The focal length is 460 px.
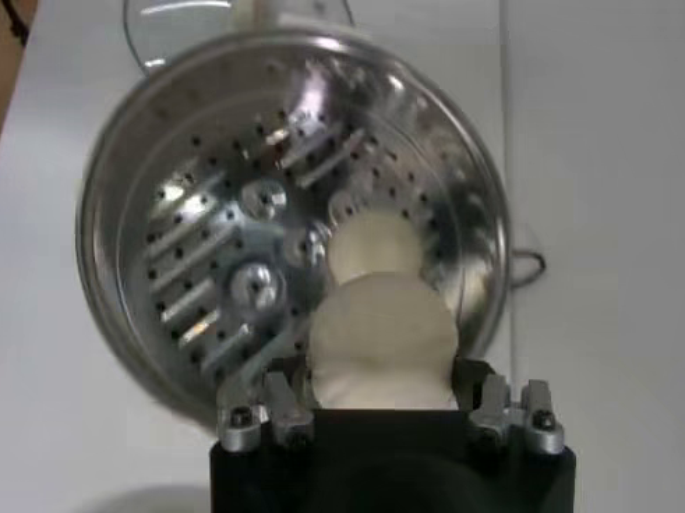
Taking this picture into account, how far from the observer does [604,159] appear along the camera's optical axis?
26.13 inches

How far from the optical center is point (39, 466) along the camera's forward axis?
1.407ft

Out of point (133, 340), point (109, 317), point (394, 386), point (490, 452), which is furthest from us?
point (133, 340)

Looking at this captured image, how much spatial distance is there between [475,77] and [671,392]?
0.500 meters

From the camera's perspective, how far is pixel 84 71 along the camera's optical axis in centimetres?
53.8

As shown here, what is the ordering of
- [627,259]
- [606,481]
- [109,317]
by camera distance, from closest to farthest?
[109,317], [606,481], [627,259]

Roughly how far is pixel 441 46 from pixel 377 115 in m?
0.326

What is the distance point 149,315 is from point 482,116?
0.516 m

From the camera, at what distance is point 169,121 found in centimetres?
36.5

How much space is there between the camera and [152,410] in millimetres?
461

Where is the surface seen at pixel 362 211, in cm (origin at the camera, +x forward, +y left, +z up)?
(39.8, -1.7, 3.9)

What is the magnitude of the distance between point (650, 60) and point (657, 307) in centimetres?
41.5

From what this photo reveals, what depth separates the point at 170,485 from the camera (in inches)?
17.62

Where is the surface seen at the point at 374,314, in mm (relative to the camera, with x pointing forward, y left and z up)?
(236, -17, -30)

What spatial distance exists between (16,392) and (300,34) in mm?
415

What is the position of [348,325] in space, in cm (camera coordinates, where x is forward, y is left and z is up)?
(23.6, -0.3, -3.5)

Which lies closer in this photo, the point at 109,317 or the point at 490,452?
the point at 490,452

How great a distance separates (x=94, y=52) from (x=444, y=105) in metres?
0.429

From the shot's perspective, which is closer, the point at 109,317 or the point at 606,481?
the point at 109,317

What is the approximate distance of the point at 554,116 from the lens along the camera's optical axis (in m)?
0.665

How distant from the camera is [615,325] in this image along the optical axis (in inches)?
23.22

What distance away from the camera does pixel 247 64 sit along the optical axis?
1.193ft
